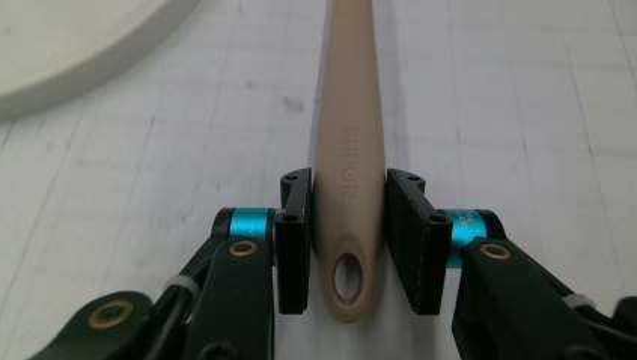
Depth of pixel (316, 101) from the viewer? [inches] It's about 5.2in away.
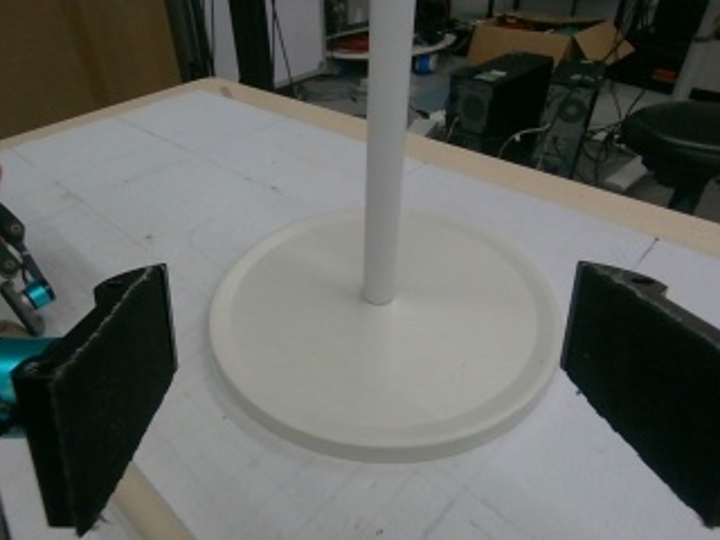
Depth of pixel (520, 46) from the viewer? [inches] It's about 93.9in away.
